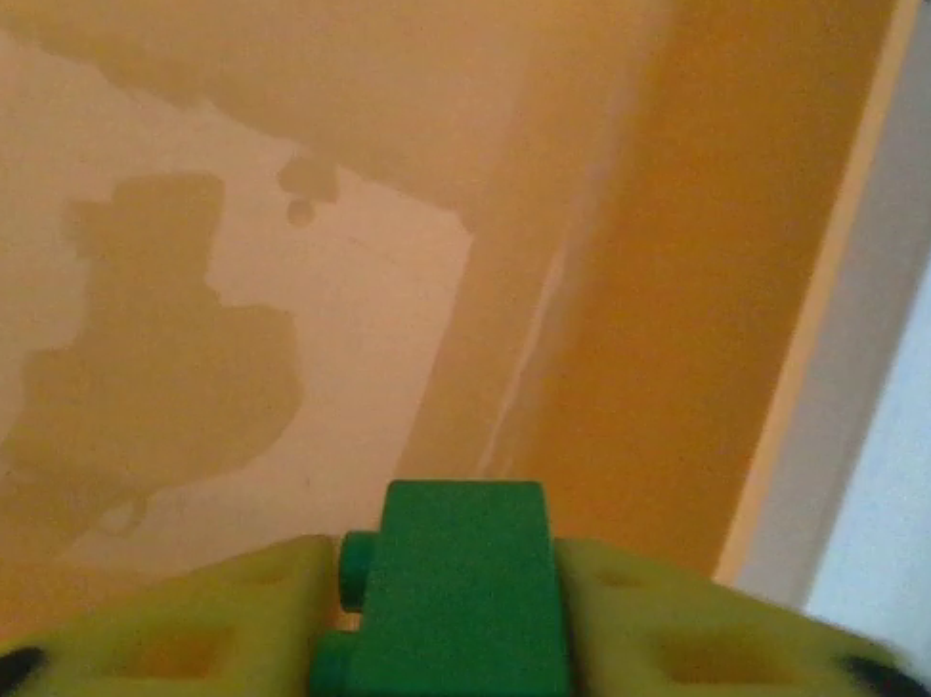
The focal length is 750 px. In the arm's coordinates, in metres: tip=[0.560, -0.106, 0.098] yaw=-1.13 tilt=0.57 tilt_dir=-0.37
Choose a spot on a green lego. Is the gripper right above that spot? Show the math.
Green lego: at (452, 608)
Where the gripper would land: (442, 573)
Offset right in the image ≈ -0.006 m
Offset up in the image ≈ 0.004 m
Image right, in the arm's axes = (cos(yaw), sin(yaw)) = (cos(-1.13), sin(-1.13)) = (0.427, -0.904)
Image up, in the arm's axes = (-sin(yaw), cos(yaw)) = (0.904, 0.427)
Move = offset right · image right + offset up · image up = -0.006 · (0.427, -0.904) + 0.004 · (0.904, 0.427) = (0.001, 0.007) m
New position = tip + move = (0.560, -0.106) + (0.001, 0.007) = (0.561, -0.099) m
Distance to move = √(0.001² + 0.007²) = 0.007 m
Lined up (within 0.02 m)? 0.007 < 0.02, so yes
